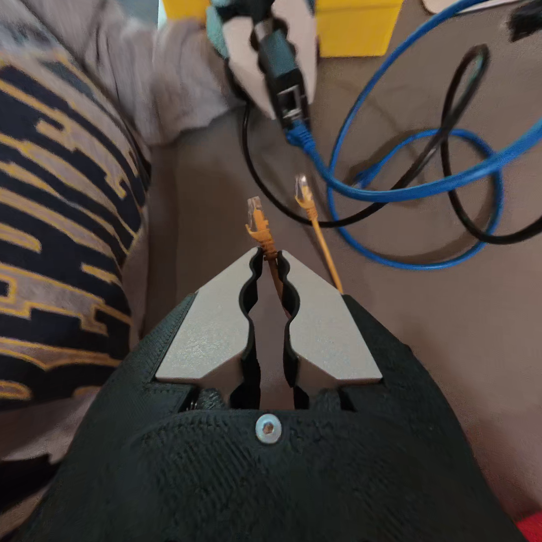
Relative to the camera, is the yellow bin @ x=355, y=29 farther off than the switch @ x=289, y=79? yes
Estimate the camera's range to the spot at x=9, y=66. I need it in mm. Around 157 millimetres.
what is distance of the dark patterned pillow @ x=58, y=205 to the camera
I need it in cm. Close to 16.3 centimetres.
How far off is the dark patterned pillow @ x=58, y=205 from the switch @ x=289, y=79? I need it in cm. My estimate is 18.1 centimetres.
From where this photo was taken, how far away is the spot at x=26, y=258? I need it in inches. Roughly 5.6 inches from the viewpoint.
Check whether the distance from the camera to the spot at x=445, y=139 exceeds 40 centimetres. no
